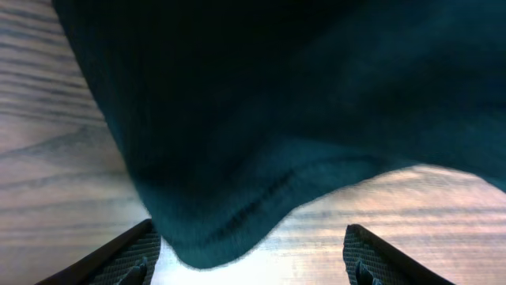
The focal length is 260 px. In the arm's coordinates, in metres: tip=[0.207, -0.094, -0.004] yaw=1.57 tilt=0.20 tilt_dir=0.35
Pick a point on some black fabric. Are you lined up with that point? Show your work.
Black fabric: at (273, 99)
Spot straight below the gripper: (249, 210)
Error right in the picture ≈ 0.008 m
Error up in the picture ≈ 0.046 m
Picture right, in the arm's axes = (cos(yaw), sin(yaw)) = (cos(1.57), sin(1.57)) = (0.001, 1.000)
Picture up, in the arm's axes = (-sin(yaw), cos(yaw)) = (-1.000, 0.001)
Move = error right × picture right + error up × picture up = 0.008 × (0.001, 1.000) + 0.046 × (-1.000, 0.001) = (-0.046, 0.008) m
Target = tip + move = (0.207, -0.094) + (-0.046, 0.008) = (0.161, -0.086) m
Length of the move = √((-0.046)² + 0.008²) = 0.047 m
Lined up (within 0.02 m)? 0.047 ≥ 0.02, so no
